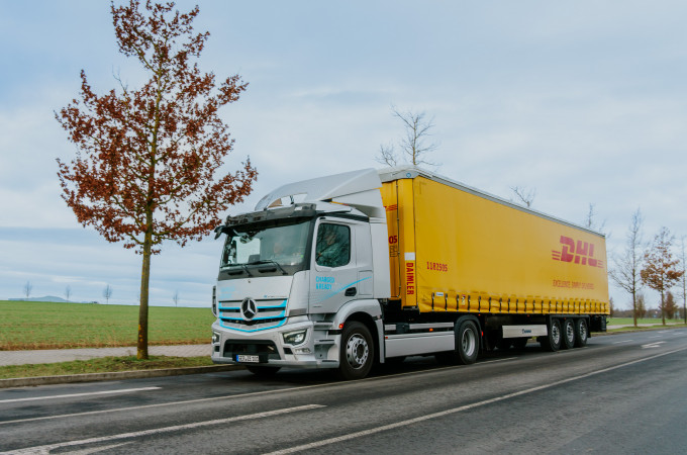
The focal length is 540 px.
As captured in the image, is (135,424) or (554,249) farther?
(554,249)

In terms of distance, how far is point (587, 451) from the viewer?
482 cm

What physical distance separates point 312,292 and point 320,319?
53cm

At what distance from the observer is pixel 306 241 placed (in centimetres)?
920

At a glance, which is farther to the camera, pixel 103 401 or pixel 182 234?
pixel 182 234

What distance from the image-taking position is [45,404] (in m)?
7.36

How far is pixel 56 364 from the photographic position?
450 inches

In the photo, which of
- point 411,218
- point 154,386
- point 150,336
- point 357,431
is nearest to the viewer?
point 357,431

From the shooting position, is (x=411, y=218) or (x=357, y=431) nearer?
(x=357, y=431)

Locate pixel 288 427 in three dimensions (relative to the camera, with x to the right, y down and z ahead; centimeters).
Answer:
(-58, 209, 563)

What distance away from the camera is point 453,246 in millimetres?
12203

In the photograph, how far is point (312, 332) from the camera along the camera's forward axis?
8953 millimetres

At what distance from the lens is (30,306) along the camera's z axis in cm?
6694

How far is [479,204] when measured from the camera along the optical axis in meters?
13.5

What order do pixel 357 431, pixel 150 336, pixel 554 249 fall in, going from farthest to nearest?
1. pixel 150 336
2. pixel 554 249
3. pixel 357 431

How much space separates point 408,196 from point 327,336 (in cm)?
359

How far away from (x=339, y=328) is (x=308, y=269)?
46.7 inches

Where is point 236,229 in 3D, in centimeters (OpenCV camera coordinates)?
(-201, 3, 1019)

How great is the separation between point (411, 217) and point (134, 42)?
7.85 meters

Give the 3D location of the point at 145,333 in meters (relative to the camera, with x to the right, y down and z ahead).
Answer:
(-4.57, 2.44, 12.48)

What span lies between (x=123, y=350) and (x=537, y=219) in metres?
12.8

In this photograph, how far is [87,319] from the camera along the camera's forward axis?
43.5 m

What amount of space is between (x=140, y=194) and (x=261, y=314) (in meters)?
4.89
